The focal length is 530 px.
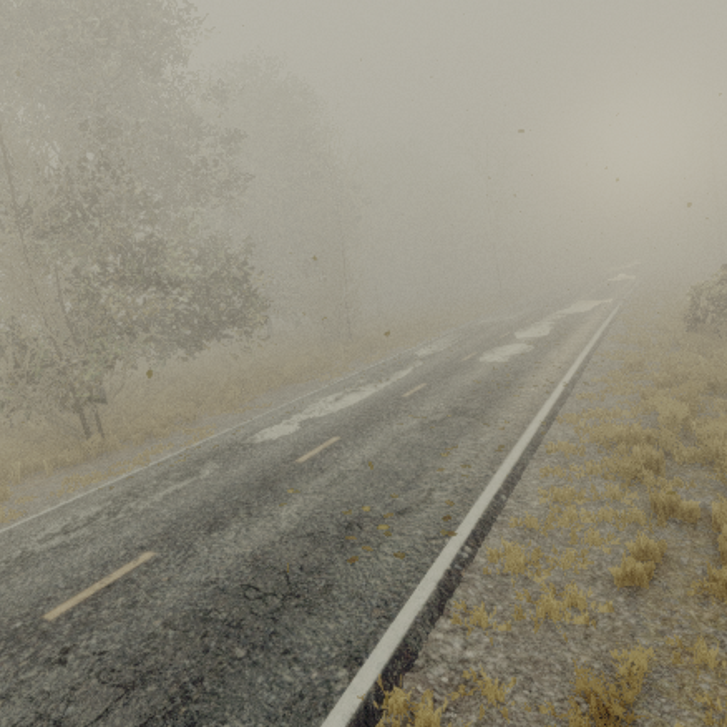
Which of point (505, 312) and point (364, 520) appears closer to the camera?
point (364, 520)

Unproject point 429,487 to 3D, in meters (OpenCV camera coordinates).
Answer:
(0.99, 1.90, 8.75)

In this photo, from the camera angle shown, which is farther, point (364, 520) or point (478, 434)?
point (478, 434)

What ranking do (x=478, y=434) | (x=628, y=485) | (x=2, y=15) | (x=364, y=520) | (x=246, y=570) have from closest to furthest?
(x=246, y=570), (x=364, y=520), (x=628, y=485), (x=478, y=434), (x=2, y=15)

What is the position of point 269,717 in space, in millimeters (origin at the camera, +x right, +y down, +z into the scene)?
(-787, 2845, 4603)

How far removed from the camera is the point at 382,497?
850 centimetres

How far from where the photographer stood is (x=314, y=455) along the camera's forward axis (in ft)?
34.7

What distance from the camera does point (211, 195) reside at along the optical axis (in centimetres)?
2008

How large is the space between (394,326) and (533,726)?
28.3 metres

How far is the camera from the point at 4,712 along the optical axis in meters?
4.74

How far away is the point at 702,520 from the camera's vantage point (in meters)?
7.45

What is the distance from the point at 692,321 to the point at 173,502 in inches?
676

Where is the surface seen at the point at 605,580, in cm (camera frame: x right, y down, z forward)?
(260, 232, 638)

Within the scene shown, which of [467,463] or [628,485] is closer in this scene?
[628,485]

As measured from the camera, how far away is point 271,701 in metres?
4.76

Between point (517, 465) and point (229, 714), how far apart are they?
6.21 meters

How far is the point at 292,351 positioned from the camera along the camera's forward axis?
1104 inches

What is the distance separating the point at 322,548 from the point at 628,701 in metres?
3.68

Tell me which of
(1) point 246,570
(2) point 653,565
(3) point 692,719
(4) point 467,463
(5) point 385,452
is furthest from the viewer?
(5) point 385,452

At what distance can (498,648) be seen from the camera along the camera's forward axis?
5476 mm

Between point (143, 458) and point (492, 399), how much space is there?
27.9 ft

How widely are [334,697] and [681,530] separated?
4908 millimetres

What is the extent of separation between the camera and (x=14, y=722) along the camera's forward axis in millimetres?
4622
